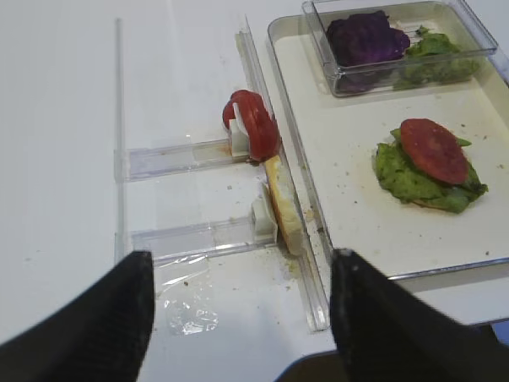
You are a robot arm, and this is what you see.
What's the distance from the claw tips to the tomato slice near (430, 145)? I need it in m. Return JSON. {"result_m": 0.350}
